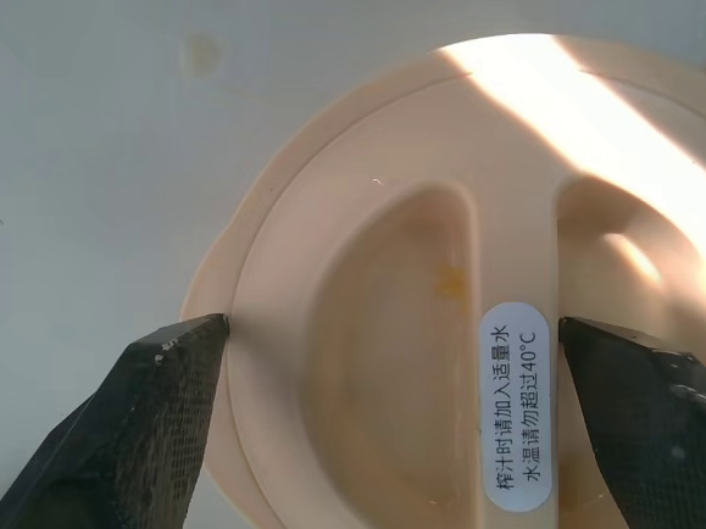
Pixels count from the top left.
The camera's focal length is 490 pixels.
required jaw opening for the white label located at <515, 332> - 1.2cm
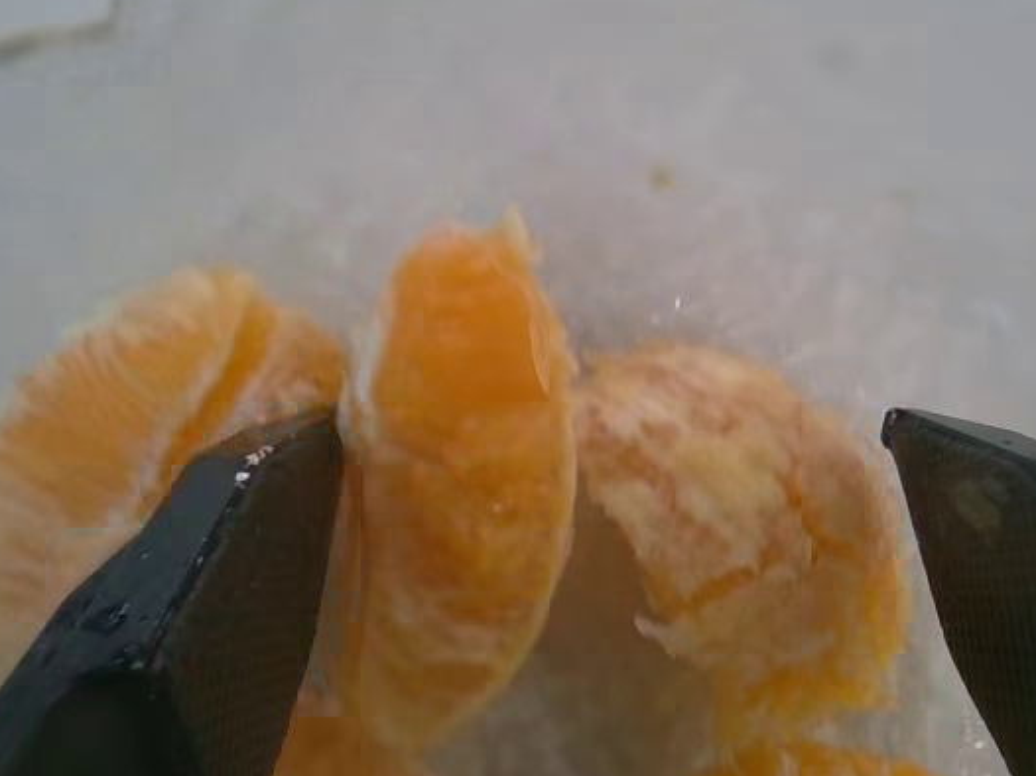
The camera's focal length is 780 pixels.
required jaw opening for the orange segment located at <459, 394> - 2.4cm
